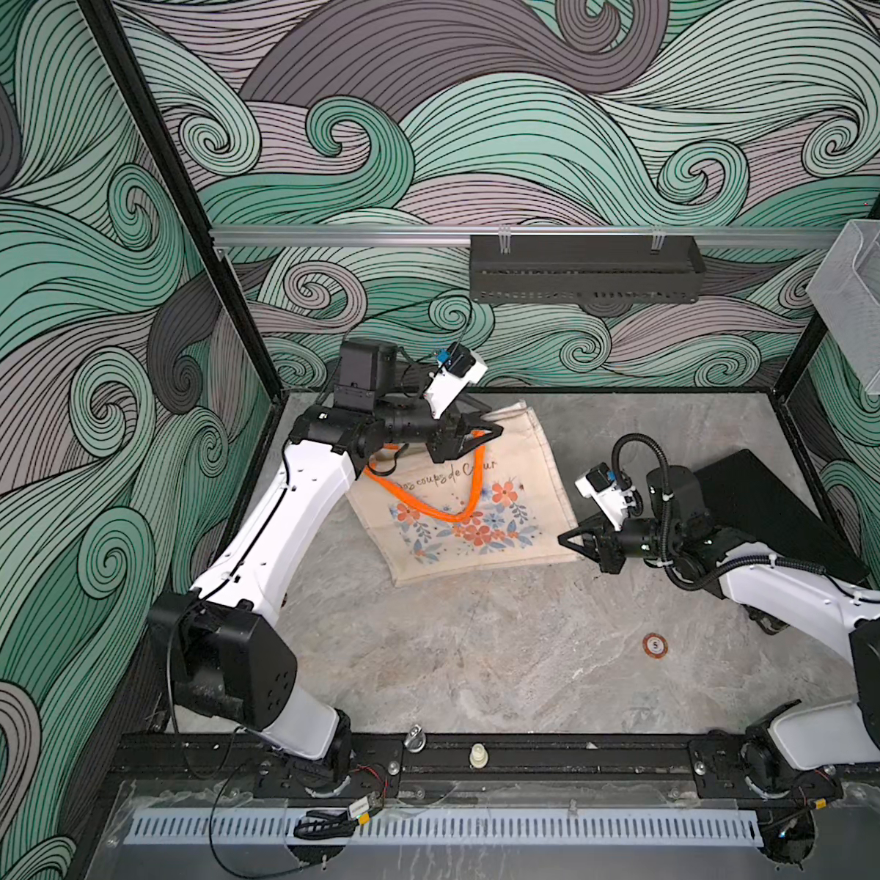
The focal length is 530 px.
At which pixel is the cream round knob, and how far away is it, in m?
(479, 757), 0.726 m
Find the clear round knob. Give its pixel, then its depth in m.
(416, 741), 0.751 m
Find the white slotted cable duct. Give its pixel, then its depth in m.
(357, 826), 0.708 m
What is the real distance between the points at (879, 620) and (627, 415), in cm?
76.5
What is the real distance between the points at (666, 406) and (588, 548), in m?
0.533
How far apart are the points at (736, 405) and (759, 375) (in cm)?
11.8
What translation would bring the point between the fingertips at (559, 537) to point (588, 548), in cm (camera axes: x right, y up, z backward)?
4.2, -1.2, 2.5
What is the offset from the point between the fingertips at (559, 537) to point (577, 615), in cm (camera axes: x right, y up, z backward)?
3.8, -14.6, -7.1
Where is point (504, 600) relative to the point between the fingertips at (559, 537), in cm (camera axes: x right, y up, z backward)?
-8.4, -12.7, -9.2
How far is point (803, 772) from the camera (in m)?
0.614
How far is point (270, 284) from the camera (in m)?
1.069
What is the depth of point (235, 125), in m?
0.846
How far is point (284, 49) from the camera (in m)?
0.772
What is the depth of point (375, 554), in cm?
92.4
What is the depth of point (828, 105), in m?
0.831
